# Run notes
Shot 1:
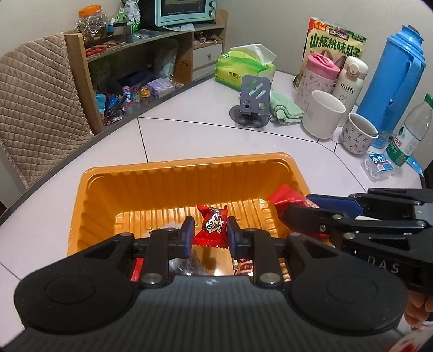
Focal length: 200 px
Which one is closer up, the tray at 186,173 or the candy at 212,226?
the candy

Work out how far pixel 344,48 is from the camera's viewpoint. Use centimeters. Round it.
41 cm

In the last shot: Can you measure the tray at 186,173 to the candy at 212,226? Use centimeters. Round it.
11 cm

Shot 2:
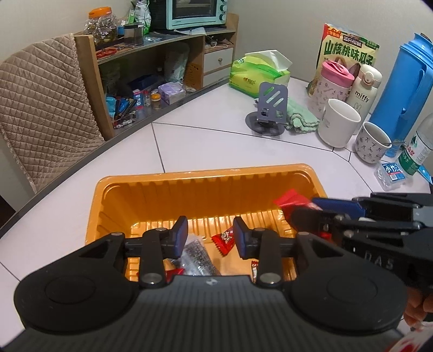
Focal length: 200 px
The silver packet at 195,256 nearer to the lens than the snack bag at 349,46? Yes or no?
yes

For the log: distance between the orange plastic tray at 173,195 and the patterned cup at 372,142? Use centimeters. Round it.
41 cm

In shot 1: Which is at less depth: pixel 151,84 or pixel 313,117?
pixel 313,117

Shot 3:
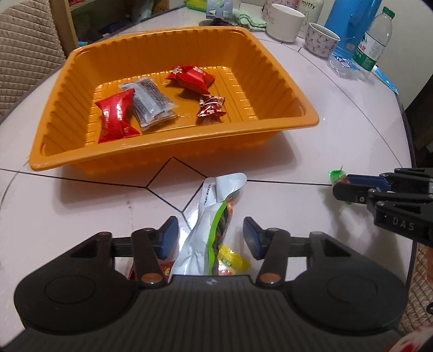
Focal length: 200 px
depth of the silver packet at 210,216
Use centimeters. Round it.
16 cm

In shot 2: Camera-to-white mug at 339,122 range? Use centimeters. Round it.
34 cm

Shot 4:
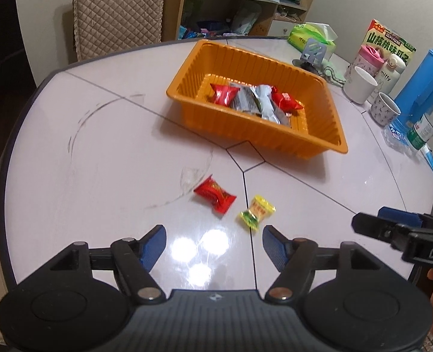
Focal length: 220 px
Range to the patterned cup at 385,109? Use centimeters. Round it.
46 cm

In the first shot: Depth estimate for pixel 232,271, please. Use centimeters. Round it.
22 cm

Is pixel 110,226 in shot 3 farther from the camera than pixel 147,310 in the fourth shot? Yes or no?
yes

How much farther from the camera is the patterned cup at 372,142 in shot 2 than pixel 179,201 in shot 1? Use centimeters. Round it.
6 cm

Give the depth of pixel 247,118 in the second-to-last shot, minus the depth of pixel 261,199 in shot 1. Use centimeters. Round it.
-4 cm

